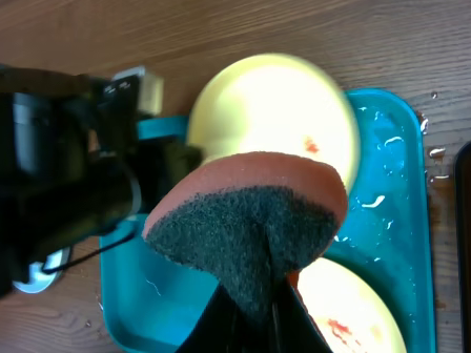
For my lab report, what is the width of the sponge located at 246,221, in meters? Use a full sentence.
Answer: Side to side, the width of the sponge located at 246,221 is about 0.037 meters.
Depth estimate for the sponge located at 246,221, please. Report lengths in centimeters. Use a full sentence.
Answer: The z-distance from the camera to the sponge located at 246,221 is 8.0 centimeters.
